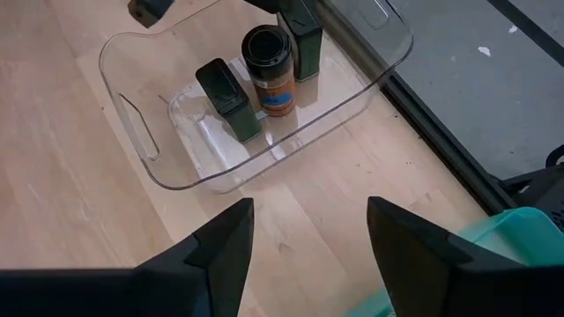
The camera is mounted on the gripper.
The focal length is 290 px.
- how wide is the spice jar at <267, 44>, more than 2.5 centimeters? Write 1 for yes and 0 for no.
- 1
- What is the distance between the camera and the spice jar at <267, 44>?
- The camera sees the spice jar at <267, 44> at a depth of 24.6 centimeters.
